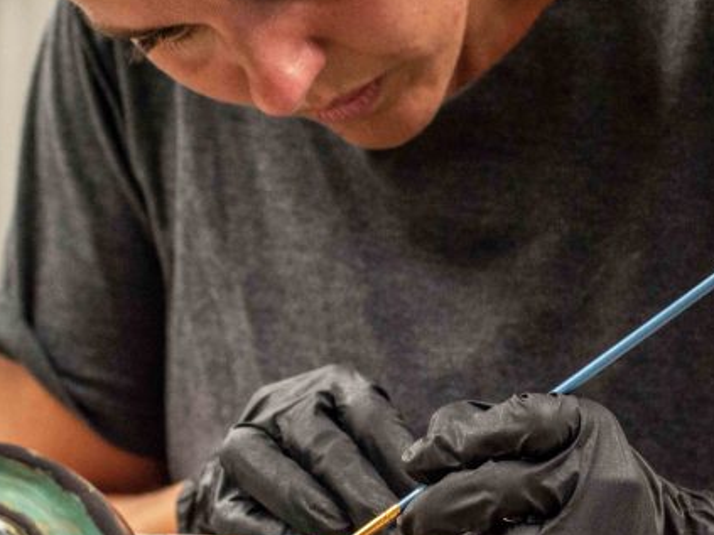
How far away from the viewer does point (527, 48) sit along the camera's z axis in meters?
1.24

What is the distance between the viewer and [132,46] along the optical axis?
128 cm

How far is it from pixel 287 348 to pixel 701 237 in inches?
12.1

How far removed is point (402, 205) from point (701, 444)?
27cm

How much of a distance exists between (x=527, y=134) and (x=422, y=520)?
337 millimetres

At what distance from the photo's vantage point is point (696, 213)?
1196mm

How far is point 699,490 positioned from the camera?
3.89ft

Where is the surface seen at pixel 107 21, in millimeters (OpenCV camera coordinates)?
(-160, -158, 1099)

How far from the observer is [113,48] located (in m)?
1.34

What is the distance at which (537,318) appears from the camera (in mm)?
1203

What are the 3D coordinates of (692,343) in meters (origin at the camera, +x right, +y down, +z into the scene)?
(0.23, 0.05, 1.20)

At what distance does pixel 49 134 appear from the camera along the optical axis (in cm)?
132

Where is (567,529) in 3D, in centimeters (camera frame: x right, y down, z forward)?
(12, 15, 101)

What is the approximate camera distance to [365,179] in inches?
50.1

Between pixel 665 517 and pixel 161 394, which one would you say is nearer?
pixel 665 517

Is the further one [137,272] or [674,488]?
[137,272]

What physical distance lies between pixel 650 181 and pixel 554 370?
0.15 metres

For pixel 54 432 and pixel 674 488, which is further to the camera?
pixel 54 432

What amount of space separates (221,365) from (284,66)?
30cm

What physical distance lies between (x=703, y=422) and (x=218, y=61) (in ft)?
1.36

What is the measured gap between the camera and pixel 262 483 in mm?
1132
